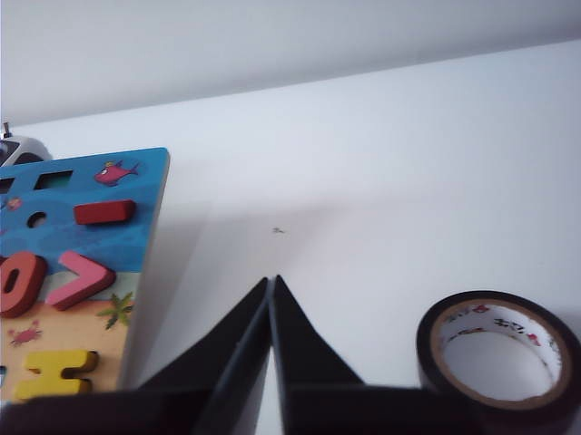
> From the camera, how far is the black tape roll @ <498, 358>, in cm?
18.8 centimeters.
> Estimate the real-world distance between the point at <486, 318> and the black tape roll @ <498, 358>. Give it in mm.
18 millimeters.
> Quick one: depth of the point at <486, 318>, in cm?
19.5 centimeters.
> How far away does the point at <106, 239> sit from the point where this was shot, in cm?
23.9 centimeters.
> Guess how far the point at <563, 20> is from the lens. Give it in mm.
470 millimeters.
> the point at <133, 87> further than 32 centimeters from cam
Yes.
